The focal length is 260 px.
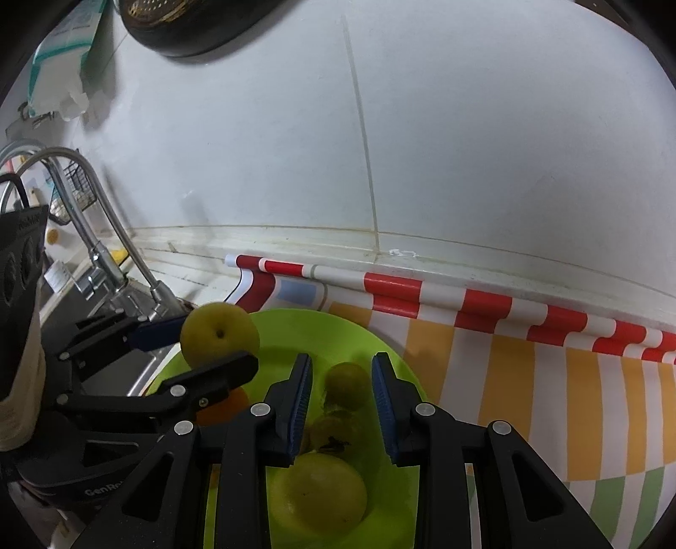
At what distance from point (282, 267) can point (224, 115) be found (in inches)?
5.69

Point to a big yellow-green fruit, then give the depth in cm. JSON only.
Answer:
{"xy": [319, 491], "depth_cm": 8.5}

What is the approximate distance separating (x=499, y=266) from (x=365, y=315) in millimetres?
113

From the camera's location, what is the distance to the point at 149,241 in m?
0.36

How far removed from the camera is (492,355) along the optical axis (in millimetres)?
163

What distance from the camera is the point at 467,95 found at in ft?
0.32

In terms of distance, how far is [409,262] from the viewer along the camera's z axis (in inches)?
7.37

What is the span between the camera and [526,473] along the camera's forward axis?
4.4 cm

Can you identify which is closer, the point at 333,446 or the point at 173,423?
the point at 173,423

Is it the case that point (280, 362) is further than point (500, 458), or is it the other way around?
point (280, 362)

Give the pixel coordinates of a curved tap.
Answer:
(106, 205)

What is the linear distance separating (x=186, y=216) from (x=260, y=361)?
0.22 m

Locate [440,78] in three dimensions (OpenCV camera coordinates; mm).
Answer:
(53, -115, 99)

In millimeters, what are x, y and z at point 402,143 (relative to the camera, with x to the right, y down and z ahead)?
(36, -89, 137)

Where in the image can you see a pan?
(177, 25)

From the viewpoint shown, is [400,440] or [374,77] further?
[374,77]

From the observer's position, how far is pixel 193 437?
2.29 inches

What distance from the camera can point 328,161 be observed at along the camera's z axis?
0.17 m

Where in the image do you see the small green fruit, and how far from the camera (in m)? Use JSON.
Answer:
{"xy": [347, 384], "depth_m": 0.128}

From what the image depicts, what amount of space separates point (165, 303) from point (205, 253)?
0.269ft

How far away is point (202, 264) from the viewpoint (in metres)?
0.30
